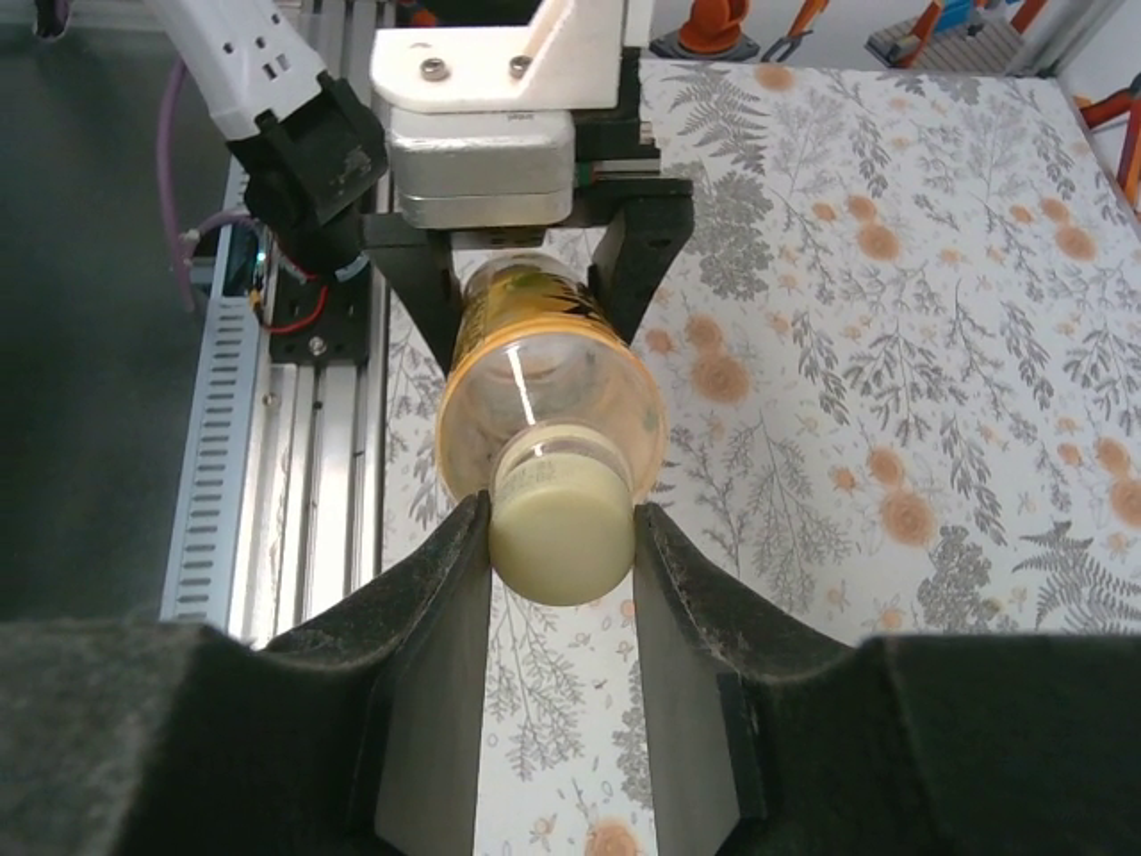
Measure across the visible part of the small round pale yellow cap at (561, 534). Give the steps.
Physical span: about 3.2 cm
Endpoints: (561, 453), (561, 605)
Span in pixels = 605 - 453 = 152 px
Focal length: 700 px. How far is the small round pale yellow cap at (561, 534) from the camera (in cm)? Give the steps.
Depth = focal length * physical span / span in pixels = 700 * 3.2 / 152 = 14.7 cm
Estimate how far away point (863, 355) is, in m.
0.58
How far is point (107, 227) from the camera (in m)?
0.55
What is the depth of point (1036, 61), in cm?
81.3
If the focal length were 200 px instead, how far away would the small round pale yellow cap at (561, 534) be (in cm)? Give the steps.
Depth = focal length * physical span / span in pixels = 200 * 3.2 / 152 = 4.2 cm
